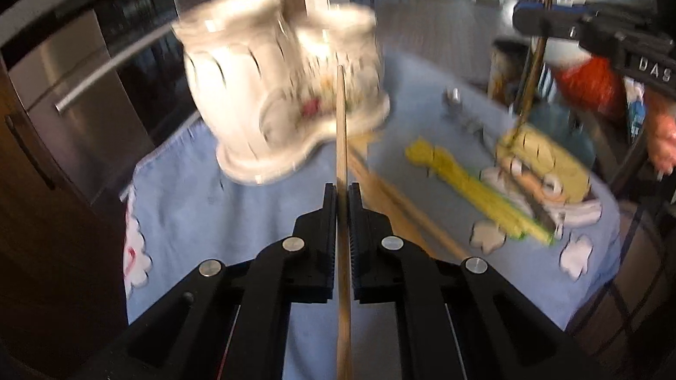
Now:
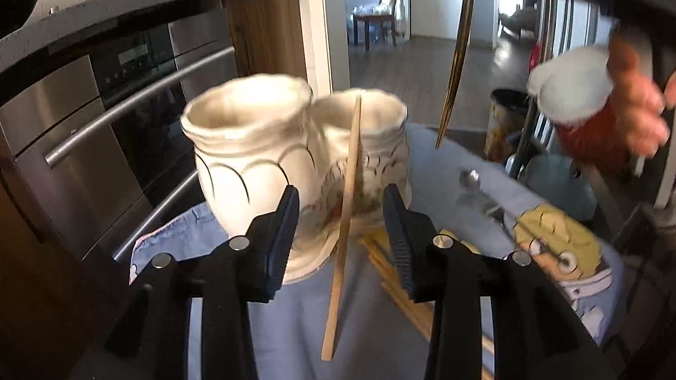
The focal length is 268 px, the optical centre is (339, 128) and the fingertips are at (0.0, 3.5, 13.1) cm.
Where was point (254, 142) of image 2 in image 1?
[231, 35]
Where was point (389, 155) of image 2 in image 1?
[357, 57]
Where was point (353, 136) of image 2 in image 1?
[323, 37]
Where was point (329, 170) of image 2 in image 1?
[300, 66]
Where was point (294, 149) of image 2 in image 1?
[265, 40]
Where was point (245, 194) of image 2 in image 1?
[222, 79]
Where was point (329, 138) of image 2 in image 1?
[300, 38]
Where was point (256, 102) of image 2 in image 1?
[238, 9]
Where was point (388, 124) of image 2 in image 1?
[355, 26]
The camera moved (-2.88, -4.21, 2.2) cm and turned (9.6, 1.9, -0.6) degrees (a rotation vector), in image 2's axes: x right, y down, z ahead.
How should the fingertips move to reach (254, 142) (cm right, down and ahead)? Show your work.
In image 1: (231, 35)
Lens distortion: too large to triangulate
Depth ~ 13.0 cm
Right of the camera ~ -4.3 cm
Down from the camera ~ 0.7 cm
Offset = (right, down, depth) - fingertips = (-4.3, 0.7, 13.0) - (0.0, 3.5, 13.1) = (-4.3, -2.8, -0.1) cm
Between the fingers? no
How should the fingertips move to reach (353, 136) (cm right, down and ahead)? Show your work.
In image 1: (323, 37)
Lens distortion: too large to triangulate
Depth ~ 18.0 cm
Right of the camera = (x - centre x) * depth / focal length = (353 - 339) * 18.0 / 268 = 0.9 cm
Down from the camera = (y - centre y) * depth / focal length = (136 - 128) * 18.0 / 268 = 0.5 cm
Offset = (right, down, depth) - fingertips = (0.9, 0.5, 18.0) - (0.0, 3.5, 13.1) = (0.9, -3.0, 4.9) cm
Between the fingers? no
